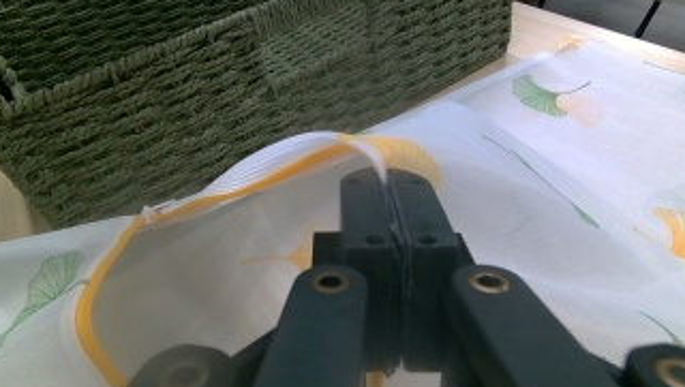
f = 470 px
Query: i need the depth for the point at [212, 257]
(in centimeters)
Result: Roughly 19.9cm.
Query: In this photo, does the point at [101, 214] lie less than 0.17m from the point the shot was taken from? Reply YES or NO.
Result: NO.
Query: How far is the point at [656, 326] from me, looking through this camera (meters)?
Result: Roughly 0.214m.
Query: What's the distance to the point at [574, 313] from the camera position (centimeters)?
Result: Roughly 21.7cm.
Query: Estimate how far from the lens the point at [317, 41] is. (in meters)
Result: Roughly 0.306m.
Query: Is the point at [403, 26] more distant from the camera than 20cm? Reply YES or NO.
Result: YES.
